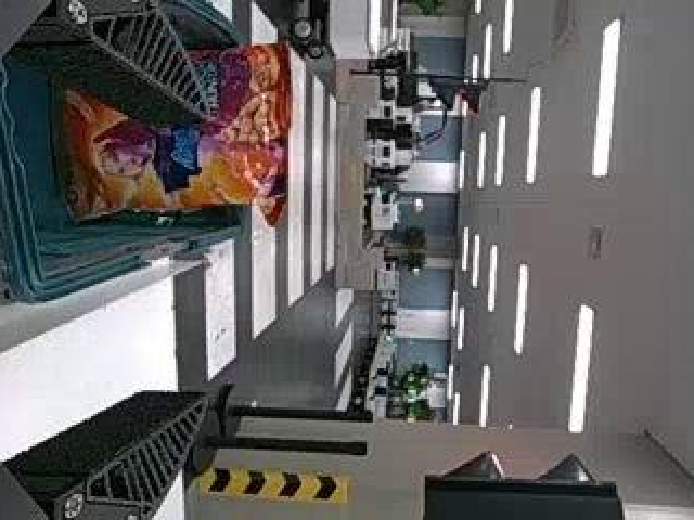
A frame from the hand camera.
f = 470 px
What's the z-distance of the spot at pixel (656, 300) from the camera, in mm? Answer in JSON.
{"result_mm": 2934}
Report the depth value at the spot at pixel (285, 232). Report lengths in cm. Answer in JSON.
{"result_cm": 408.0}
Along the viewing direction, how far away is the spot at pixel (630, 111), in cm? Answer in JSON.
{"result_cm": 341.1}
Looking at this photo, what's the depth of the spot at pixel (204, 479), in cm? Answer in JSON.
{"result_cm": 255.7}
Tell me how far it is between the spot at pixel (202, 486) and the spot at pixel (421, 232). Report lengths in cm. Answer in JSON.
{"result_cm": 1073.5}
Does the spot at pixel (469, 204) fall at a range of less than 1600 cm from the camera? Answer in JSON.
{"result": true}
